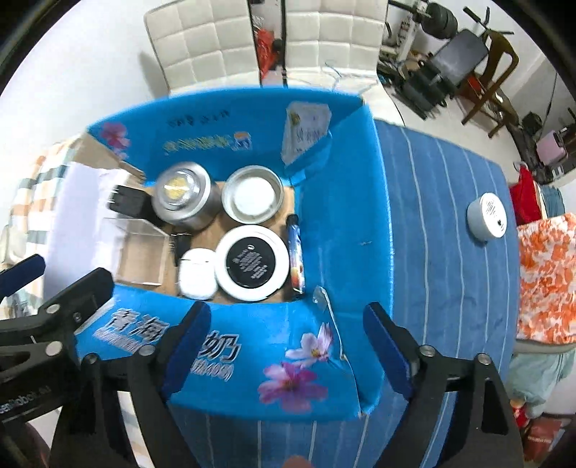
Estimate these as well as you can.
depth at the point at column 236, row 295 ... 200 millimetres
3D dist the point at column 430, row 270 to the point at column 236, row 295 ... 231 millimetres
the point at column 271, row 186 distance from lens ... 223 millimetres
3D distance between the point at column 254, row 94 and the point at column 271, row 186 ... 96 millimetres
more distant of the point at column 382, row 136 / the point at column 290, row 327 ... The point at column 382, row 136
